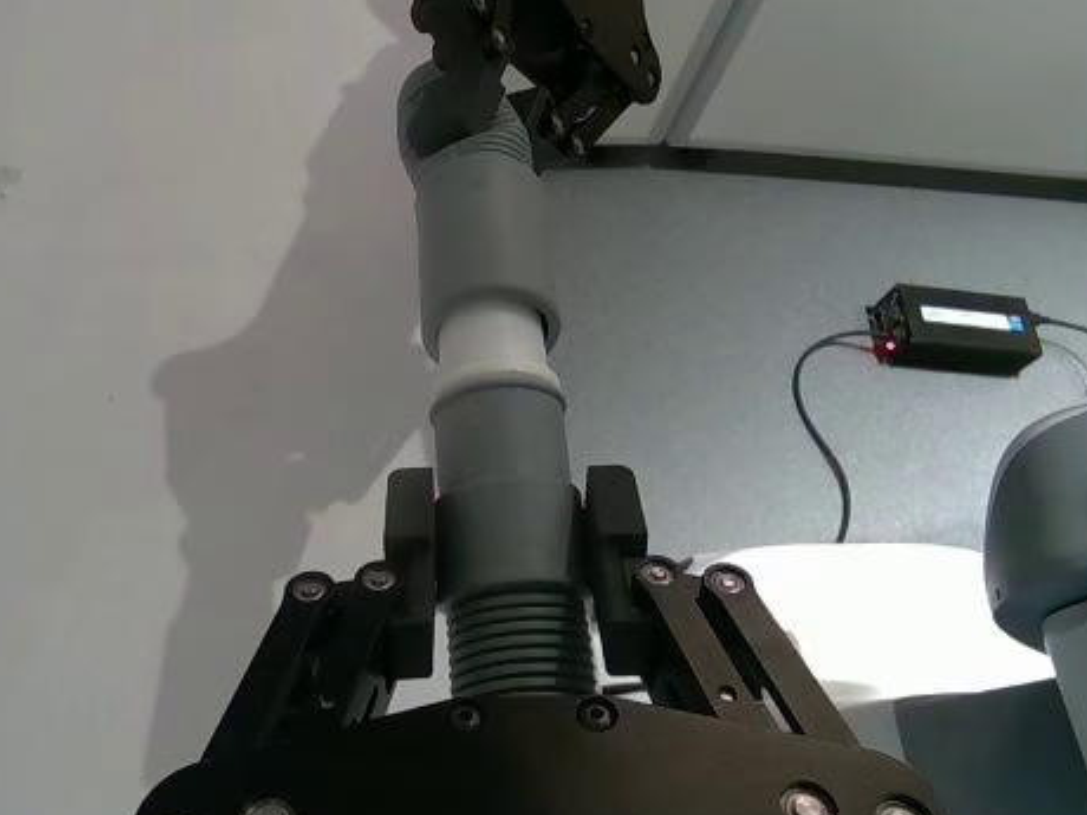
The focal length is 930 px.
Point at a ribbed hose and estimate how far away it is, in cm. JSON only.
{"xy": [513, 641], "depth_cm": 16.0}
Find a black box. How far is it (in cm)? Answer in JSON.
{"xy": [955, 331], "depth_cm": 153.3}
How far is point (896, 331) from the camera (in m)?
1.53
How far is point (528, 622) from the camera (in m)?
0.16
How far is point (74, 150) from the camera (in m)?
0.37
